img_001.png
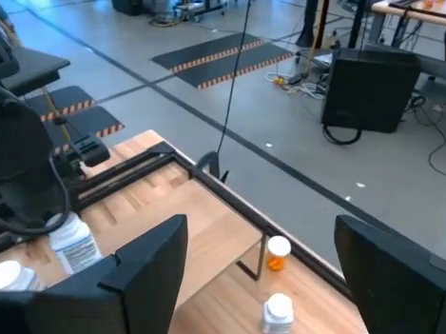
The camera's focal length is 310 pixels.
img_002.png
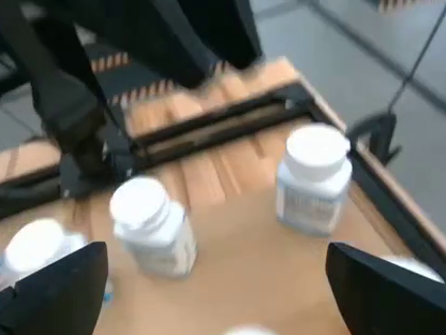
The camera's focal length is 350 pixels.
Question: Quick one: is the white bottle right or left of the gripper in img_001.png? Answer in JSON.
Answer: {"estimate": "left"}

